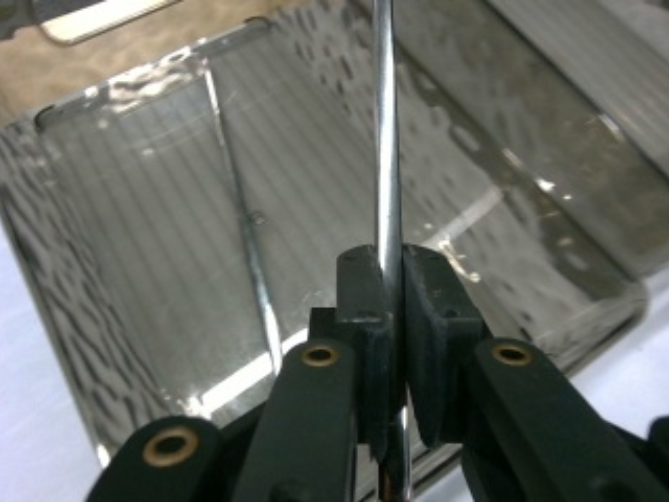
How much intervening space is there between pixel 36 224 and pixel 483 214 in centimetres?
19.1

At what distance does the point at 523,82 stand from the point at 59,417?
24.0 cm

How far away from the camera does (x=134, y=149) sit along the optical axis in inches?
9.81

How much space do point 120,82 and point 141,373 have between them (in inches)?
6.81

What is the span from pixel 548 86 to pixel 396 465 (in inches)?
6.11

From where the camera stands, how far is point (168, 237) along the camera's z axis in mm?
227

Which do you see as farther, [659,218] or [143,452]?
[659,218]

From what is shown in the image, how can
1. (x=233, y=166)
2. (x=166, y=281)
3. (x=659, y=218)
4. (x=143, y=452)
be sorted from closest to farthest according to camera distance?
(x=143, y=452), (x=659, y=218), (x=166, y=281), (x=233, y=166)

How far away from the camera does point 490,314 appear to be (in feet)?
0.677

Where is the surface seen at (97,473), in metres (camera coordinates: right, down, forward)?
(-0.095, 0.090, 0.185)

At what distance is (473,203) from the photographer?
226 mm

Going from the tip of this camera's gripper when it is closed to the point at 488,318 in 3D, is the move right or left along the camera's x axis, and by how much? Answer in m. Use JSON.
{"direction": "right", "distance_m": 0.057}

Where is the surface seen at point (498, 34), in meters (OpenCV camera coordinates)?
(0.069, -0.091, 0.186)

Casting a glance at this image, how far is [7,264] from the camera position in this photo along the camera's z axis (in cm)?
22.1

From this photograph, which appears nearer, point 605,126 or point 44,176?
point 605,126

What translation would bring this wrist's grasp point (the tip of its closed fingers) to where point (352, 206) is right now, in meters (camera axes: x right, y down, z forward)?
(-0.005, -0.030, 0.119)

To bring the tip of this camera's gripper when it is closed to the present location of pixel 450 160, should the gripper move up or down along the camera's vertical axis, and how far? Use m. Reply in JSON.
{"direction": "up", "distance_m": 0.055}

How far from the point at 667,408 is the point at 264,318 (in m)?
0.182

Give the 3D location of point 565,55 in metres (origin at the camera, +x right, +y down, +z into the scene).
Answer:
(0.144, -0.122, 0.275)

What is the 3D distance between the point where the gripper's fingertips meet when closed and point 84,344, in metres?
0.101

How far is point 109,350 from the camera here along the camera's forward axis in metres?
0.166

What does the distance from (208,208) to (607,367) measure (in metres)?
0.204

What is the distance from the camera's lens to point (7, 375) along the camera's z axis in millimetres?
200

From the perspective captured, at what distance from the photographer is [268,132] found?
0.252 meters

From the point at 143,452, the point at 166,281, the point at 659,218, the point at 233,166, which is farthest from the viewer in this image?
the point at 233,166

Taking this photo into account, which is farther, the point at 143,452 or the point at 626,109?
the point at 626,109

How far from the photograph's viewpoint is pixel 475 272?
215mm
